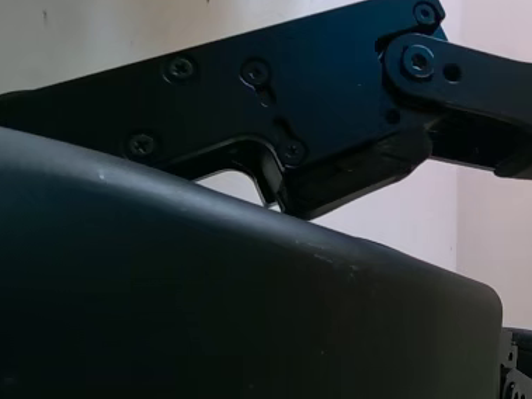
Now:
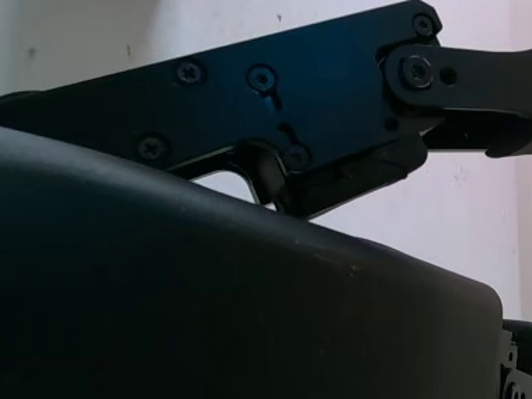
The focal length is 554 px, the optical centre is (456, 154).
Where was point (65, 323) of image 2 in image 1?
on the gripper
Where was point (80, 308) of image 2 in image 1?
on the gripper
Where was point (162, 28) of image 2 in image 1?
out of view
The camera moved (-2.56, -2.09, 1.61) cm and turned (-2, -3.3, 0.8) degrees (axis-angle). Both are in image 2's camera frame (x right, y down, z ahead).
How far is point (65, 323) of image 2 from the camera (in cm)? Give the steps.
In image 1: it moves with the camera, so can't triangulate
Estimated depth ≈ 4.9 cm
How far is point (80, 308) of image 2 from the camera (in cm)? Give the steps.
In image 1: it moves with the camera, so can't triangulate
Estimated depth ≈ 5.0 cm
